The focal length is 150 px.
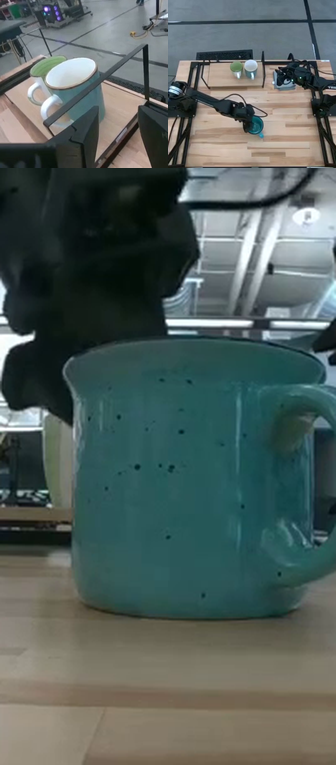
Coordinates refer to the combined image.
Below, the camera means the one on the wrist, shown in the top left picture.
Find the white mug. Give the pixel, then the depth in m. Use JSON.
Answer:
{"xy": [72, 88], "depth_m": 0.241}

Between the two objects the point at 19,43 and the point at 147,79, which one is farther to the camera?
the point at 19,43

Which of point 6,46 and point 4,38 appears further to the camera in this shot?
point 6,46

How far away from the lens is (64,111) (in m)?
0.17

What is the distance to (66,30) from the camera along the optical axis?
4264 mm

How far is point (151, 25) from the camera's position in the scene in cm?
296.7

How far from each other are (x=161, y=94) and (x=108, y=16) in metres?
4.13

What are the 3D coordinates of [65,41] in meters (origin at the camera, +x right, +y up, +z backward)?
(-0.422, 0.989, -3.588)

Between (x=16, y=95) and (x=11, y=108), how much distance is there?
6.3cm

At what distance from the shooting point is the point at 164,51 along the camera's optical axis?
2119mm

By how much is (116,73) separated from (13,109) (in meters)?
1.62

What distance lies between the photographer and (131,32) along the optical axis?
2963mm

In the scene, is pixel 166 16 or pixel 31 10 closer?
pixel 166 16

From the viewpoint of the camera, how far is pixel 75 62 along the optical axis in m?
0.31

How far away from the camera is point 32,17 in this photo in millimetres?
5327

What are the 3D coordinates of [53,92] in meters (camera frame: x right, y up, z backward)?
(-0.049, -0.014, -0.260)

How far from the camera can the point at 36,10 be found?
480.0cm

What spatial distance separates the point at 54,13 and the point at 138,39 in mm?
2889
